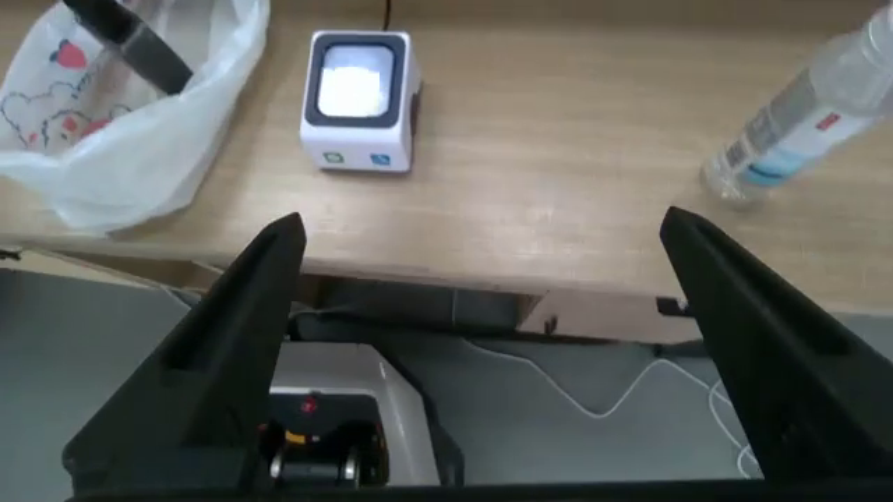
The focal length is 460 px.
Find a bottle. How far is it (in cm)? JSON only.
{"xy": [835, 99], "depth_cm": 28.2}
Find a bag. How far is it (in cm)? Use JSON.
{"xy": [109, 144], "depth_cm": 36.7}
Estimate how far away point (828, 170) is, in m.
0.419
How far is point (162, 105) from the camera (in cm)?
39.6
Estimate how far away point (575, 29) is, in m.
0.480
